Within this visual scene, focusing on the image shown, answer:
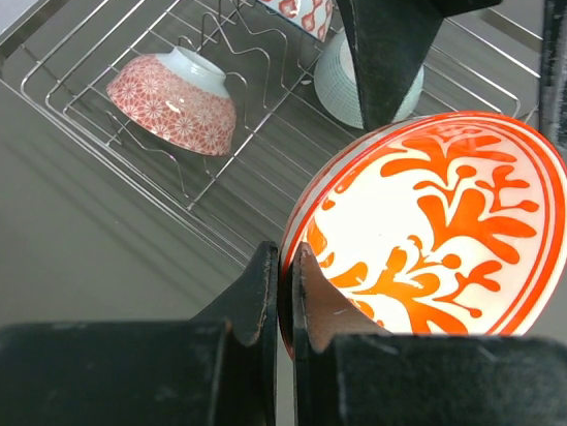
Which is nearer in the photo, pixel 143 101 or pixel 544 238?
pixel 544 238

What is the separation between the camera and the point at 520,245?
0.16 m

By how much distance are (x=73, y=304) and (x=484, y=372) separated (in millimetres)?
423

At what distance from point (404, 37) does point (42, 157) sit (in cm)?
38.3

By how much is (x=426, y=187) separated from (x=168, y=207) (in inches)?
11.75

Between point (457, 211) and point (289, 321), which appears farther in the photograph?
point (457, 211)

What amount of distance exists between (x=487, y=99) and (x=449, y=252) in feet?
1.11

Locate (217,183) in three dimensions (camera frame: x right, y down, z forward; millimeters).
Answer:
(-68, -31, 417)

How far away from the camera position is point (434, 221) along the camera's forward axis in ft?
0.58

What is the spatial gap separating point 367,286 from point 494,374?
0.15 meters

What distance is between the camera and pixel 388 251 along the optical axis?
183mm

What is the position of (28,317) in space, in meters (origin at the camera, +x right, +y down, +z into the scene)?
(-0.243, 0.100, 0.383)

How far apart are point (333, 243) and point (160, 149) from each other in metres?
0.30

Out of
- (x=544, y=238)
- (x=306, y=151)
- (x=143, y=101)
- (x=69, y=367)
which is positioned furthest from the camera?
(x=306, y=151)

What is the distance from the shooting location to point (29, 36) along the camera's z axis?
0.46 m

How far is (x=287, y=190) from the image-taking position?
16.37 inches

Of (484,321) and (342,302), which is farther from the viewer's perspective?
(484,321)

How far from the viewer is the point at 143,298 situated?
389mm

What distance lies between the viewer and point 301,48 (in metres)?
0.45

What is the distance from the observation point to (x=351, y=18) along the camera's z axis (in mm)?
196

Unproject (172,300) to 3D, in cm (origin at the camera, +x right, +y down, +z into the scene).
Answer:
(-10.6, 8.4, 38.9)

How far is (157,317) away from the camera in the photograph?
38.5 cm

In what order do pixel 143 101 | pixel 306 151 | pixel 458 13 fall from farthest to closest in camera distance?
pixel 306 151 > pixel 143 101 > pixel 458 13
